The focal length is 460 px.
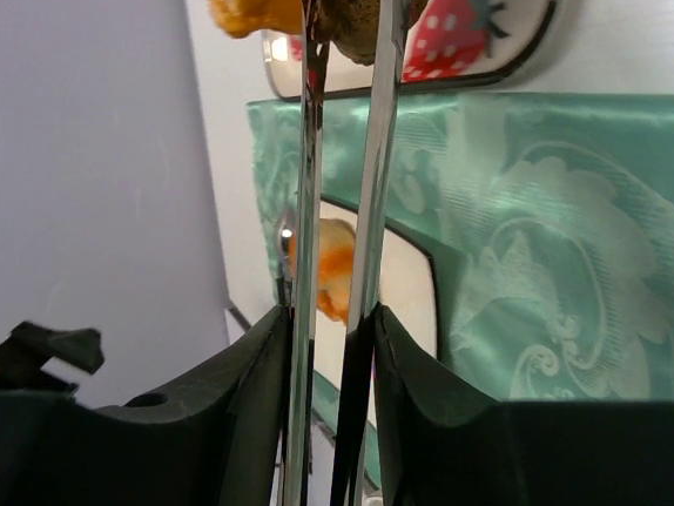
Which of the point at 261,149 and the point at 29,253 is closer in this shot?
the point at 261,149

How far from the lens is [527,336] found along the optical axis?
0.264 meters

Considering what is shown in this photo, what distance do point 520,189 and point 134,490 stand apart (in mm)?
241

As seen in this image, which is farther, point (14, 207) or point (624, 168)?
point (14, 207)

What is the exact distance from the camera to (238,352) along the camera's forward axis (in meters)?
0.100

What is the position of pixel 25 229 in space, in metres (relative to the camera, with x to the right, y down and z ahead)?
(-0.537, -0.040, 0.804)

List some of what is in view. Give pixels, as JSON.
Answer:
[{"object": "bread", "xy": [359, 17]}]

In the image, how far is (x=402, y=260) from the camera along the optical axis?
341mm

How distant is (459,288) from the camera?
310mm

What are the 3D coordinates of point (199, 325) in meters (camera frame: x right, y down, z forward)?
(-0.299, 0.158, 1.004)

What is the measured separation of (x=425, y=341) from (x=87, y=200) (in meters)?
0.731

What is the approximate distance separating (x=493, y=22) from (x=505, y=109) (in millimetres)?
47

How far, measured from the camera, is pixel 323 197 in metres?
0.438

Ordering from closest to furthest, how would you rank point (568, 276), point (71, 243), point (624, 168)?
point (624, 168)
point (568, 276)
point (71, 243)

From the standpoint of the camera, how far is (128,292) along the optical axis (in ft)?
3.003

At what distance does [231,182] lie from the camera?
752 mm

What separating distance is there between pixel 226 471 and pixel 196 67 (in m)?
0.849

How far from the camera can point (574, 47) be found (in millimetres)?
208
